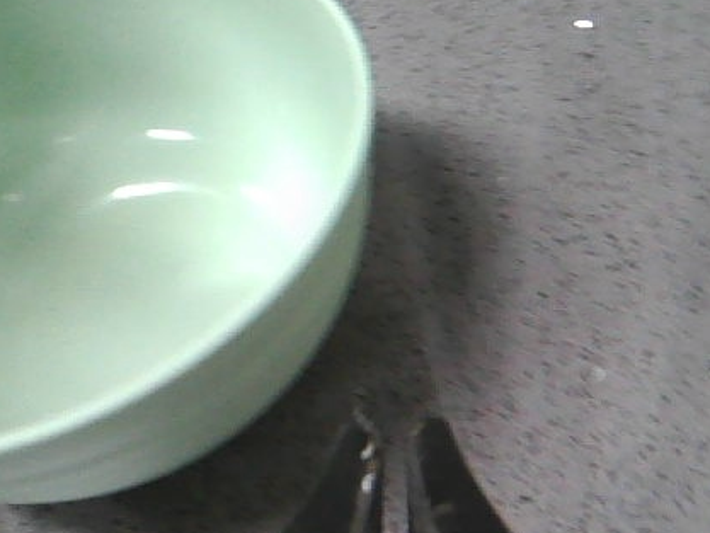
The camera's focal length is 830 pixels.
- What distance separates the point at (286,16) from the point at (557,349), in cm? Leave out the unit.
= 14.1
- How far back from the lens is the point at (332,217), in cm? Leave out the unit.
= 19.7
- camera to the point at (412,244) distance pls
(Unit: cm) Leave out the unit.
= 31.3
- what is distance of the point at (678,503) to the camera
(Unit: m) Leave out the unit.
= 0.236
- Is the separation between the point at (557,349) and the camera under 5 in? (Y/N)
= N
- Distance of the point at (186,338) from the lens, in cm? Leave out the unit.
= 29.0
